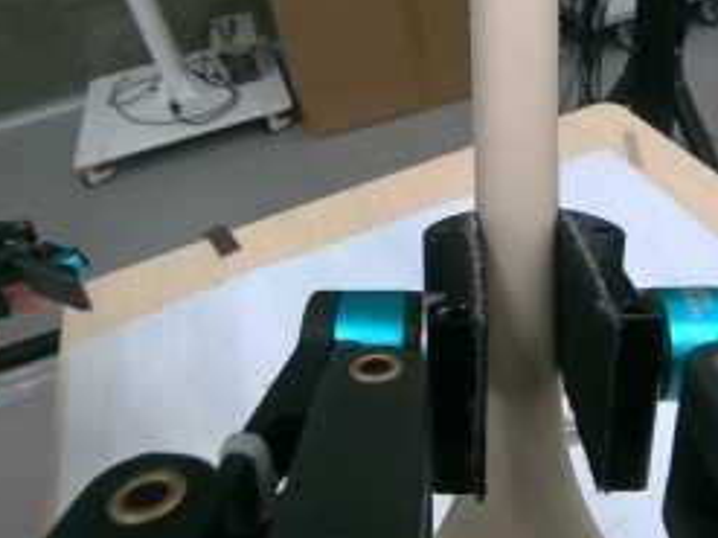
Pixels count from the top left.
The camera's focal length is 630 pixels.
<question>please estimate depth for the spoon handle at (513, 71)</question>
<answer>~0.09 m</answer>
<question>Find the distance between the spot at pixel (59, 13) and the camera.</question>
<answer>~2.31 m</answer>
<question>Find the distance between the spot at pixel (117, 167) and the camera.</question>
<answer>~2.11 m</answer>
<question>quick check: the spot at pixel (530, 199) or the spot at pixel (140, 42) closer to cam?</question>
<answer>The spot at pixel (530, 199)</answer>
